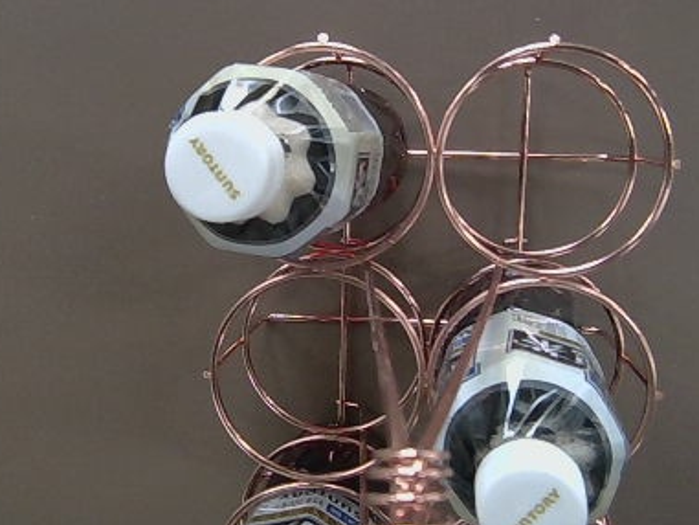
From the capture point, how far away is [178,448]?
1.516 feet

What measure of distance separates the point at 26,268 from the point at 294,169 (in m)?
0.263

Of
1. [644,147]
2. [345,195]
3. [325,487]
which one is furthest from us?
[644,147]

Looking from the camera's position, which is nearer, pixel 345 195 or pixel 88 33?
pixel 345 195

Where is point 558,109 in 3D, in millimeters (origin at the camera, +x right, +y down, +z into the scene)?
(104, -77, 429)

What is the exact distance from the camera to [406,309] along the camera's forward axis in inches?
17.52

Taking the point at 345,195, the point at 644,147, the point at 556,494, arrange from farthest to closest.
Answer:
the point at 644,147 > the point at 345,195 > the point at 556,494

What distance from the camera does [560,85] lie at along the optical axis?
42.8cm

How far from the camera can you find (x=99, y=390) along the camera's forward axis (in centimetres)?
45.9

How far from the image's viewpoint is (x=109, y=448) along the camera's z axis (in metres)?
0.463

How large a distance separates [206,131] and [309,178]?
0.035 m

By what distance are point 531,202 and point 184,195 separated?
9.71 inches

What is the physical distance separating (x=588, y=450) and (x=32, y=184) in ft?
1.045

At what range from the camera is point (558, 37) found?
0.423m

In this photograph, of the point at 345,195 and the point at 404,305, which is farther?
the point at 404,305

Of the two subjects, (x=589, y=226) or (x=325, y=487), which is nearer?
(x=325, y=487)

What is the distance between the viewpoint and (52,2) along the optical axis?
16.92 inches

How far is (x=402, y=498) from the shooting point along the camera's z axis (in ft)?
0.696

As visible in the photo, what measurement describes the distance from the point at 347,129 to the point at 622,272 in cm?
23.4

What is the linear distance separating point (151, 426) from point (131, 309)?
6.5 cm

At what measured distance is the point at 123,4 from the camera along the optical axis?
429 mm

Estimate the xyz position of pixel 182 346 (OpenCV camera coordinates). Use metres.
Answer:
(-0.089, 0.045, 0.454)

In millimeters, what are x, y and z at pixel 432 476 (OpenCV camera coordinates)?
(21, 54, 217)
